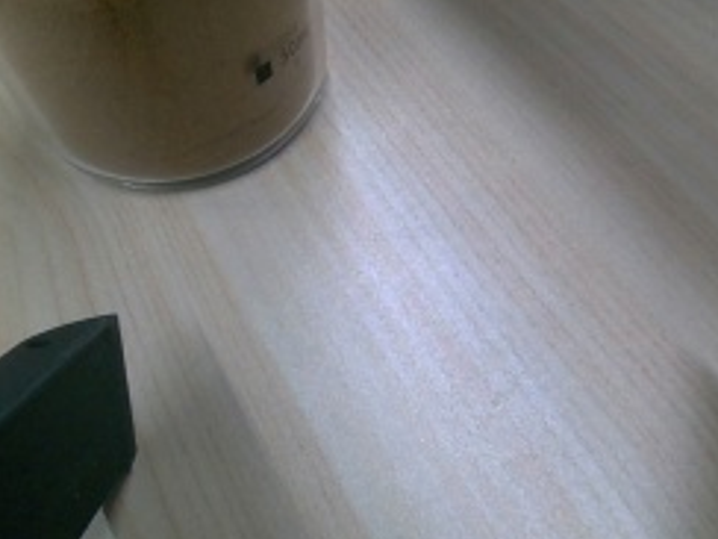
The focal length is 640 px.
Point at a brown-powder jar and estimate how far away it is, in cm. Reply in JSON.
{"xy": [160, 36], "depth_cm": 13.1}
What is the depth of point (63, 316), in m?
0.153
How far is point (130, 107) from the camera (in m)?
0.144
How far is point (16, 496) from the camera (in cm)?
7.0
